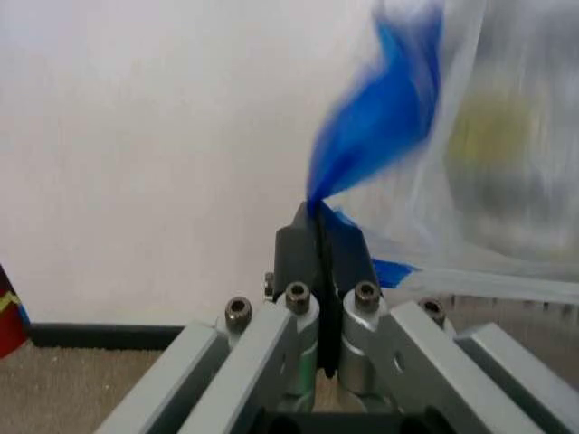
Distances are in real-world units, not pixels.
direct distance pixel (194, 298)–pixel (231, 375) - 519mm.
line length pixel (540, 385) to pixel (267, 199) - 411mm.
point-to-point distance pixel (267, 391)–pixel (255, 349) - 8mm.
